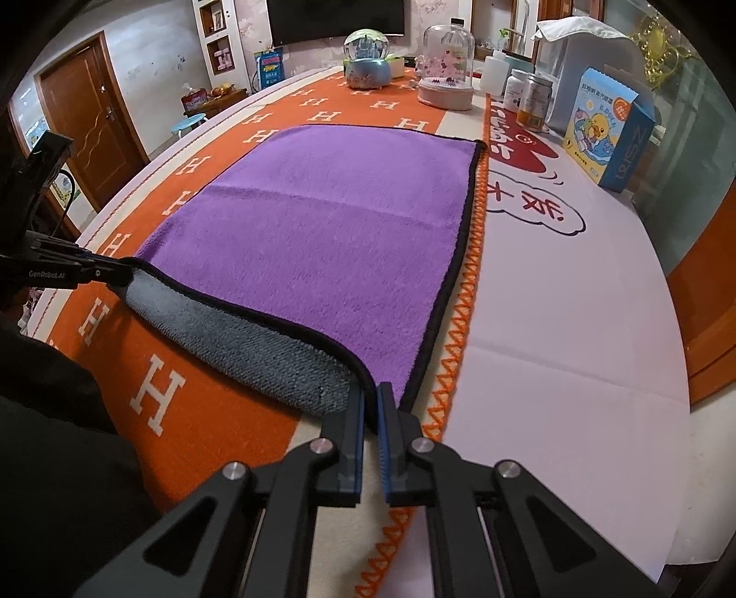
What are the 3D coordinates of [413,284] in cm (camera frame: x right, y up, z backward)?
(2.9, 2.1, -18.3)

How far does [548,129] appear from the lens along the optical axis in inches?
15.23

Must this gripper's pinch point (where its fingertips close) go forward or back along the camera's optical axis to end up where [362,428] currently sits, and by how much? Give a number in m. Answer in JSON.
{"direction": "back", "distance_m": 0.042}

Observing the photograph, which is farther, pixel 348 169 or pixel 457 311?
pixel 348 169

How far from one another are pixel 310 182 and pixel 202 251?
123mm

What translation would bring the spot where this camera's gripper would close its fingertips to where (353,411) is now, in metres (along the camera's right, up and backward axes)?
(-0.007, 0.002, 0.033)

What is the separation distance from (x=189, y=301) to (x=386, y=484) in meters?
0.171

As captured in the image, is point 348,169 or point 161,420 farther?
point 348,169

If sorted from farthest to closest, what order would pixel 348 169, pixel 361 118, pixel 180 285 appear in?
1. pixel 361 118
2. pixel 348 169
3. pixel 180 285

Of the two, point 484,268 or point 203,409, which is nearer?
point 203,409

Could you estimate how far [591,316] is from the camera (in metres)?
0.173

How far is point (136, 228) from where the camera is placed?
255 mm

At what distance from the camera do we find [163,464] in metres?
0.125

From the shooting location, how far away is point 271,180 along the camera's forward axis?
0.858 feet

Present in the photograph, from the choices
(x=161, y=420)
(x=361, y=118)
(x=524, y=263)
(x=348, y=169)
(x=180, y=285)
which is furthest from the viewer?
(x=361, y=118)

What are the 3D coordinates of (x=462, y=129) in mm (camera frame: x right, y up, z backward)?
(140, 279, -338)

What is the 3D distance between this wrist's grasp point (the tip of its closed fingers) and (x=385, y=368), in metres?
0.027

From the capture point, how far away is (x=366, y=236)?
20.8 cm

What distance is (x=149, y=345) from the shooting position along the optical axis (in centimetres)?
17.1

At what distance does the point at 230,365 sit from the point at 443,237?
0.173m

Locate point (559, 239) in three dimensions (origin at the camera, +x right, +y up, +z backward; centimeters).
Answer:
(18.0, 7.2, -21.6)

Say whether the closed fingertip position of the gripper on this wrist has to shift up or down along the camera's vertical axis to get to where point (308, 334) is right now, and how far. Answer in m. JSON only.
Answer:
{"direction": "up", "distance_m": 0.027}

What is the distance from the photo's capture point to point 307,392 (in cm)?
13.5

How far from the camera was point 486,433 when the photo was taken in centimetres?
13.7

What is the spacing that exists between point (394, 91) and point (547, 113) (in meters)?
0.321

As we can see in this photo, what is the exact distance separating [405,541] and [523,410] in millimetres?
100

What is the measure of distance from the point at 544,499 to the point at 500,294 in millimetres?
159
